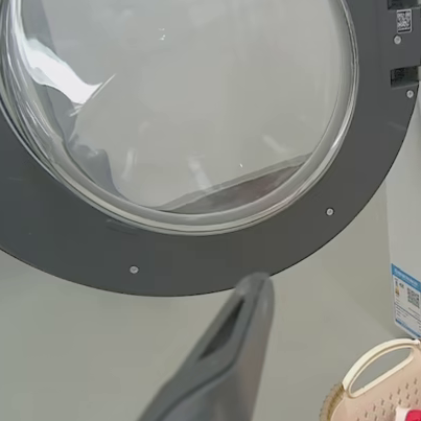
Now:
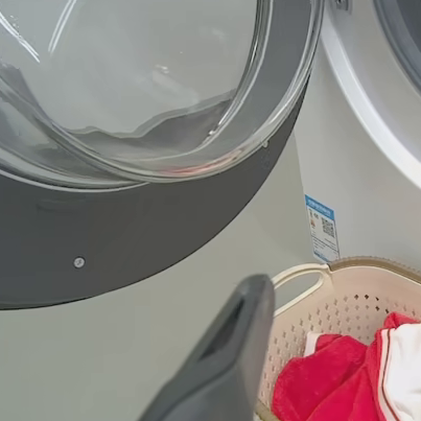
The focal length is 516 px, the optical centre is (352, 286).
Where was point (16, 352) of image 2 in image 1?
[109, 403]
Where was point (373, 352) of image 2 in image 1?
out of view
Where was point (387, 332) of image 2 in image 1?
out of view
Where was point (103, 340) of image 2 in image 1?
hidden
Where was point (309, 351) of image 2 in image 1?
out of view
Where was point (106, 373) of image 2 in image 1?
out of view
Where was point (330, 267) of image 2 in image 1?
out of view
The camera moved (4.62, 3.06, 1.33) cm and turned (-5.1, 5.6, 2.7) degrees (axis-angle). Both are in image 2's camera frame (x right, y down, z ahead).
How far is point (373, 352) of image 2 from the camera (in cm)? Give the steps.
Same point in image 1: out of view, so can't triangulate
Depth by eye ≈ 53.5 cm
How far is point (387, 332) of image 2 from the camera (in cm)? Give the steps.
Same point in image 1: out of view, so can't triangulate
Depth by eye ≈ 53.8 cm
